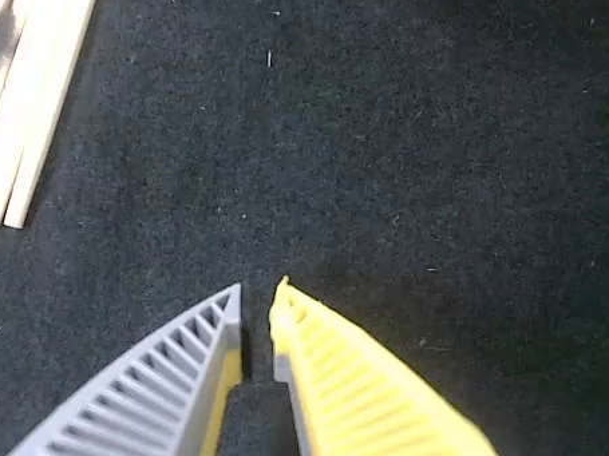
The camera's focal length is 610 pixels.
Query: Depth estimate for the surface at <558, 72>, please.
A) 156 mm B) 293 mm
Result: A)
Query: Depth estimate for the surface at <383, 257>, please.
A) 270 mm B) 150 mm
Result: B)
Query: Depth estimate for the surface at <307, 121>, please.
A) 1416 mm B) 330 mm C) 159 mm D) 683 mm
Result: C)
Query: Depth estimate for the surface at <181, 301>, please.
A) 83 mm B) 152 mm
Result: B)
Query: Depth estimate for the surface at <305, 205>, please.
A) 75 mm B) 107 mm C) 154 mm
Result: C)
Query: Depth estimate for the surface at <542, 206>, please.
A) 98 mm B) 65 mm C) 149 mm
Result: C)
